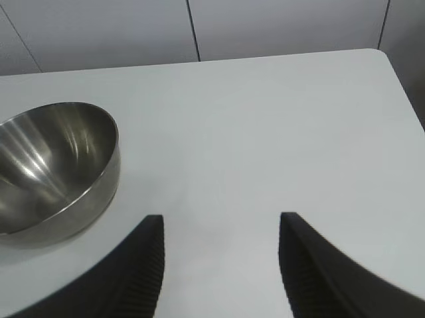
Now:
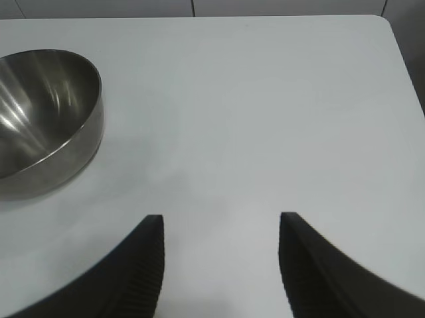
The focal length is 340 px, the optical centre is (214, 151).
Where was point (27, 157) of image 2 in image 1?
[47, 204]
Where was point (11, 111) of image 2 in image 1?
[32, 161]
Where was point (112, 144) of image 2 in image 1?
[128, 188]
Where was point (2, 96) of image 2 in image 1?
[24, 147]
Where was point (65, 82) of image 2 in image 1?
[83, 131]
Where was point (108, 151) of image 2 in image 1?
[125, 195]
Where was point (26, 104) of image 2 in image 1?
[47, 153]
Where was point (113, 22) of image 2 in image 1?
[125, 72]
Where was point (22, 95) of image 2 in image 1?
[42, 145]
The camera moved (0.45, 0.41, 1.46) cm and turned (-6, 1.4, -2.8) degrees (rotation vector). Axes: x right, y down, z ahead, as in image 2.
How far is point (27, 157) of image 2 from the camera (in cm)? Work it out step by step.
Same point in image 1: (47, 204)
Lens distortion: small
Without the rotation = (47, 204) rotated by (6, -1.4, 2.8) degrees = (37, 160)
Parallax in x = 37 - 27 = 10 px
Pixels from centre = 37 - 214 = -177 px
Depth = (focal length * move right - pixels from centre * move ahead) / parallax = (340 * 0.45 - (-177) * 1.46) / 10 = (153 - (-258.42)) / 10 = 411.42 / 10 = 41.1 cm
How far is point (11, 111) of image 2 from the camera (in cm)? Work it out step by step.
Same point in image 1: (32, 161)
Lens distortion: small
Without the rotation = (32, 161) rotated by (6, -1.4, 2.8) degrees = (21, 116)
Parallax in x = 21 - 11 = 10 px
Pixels from centre = 21 - 214 = -193 px
Depth = (focal length * move right - pixels from centre * move ahead) / parallax = (340 * 0.45 - (-193) * 1.46) / 10 = (153 - (-281.78)) / 10 = 434.78 / 10 = 43.5 cm
